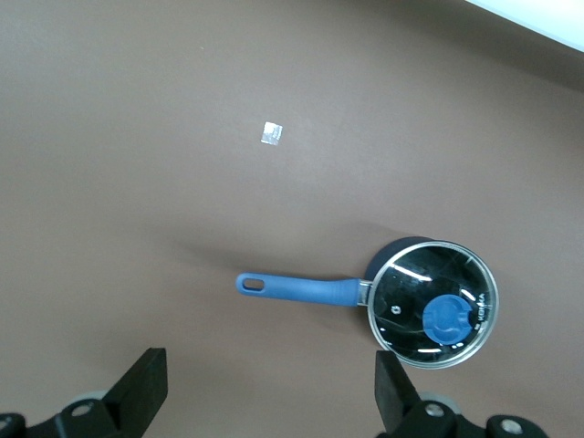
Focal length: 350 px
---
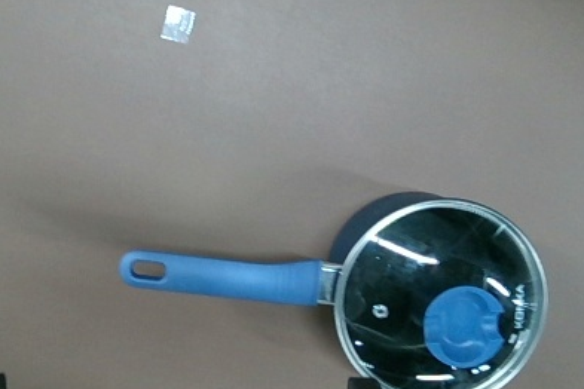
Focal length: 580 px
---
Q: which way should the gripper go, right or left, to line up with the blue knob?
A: Right
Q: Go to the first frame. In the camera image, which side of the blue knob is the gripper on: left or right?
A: Left
